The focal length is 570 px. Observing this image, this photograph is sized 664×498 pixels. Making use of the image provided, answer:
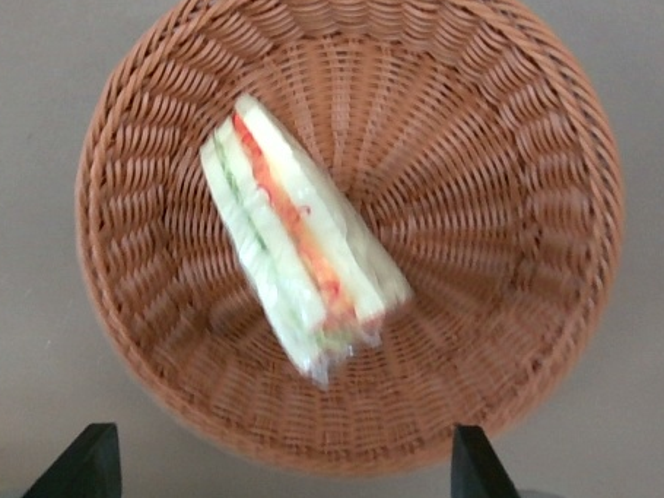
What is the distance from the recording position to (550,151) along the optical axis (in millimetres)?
306

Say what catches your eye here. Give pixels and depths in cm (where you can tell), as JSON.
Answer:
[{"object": "sandwich", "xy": [299, 237], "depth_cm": 25.8}, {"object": "basket", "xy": [352, 208]}]

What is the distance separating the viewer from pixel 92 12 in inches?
12.83

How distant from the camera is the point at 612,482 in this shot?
15.80 inches

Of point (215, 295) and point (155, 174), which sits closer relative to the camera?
point (155, 174)

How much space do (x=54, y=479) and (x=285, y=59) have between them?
0.838ft

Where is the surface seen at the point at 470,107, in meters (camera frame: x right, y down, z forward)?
(0.079, -0.081, 0.323)

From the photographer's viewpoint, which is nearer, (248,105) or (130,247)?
(248,105)

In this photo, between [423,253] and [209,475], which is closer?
[423,253]

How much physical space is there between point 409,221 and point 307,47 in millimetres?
116

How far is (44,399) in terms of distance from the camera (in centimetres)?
39.4

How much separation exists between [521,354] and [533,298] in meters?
0.034

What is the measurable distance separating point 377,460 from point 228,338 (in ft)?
0.400

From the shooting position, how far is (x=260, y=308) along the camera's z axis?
0.361 m

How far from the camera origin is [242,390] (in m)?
0.360

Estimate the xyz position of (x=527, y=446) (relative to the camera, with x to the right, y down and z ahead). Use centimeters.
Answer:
(13.7, 13.8, 39.5)

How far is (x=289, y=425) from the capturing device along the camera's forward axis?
1.165ft

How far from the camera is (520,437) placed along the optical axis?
393 millimetres
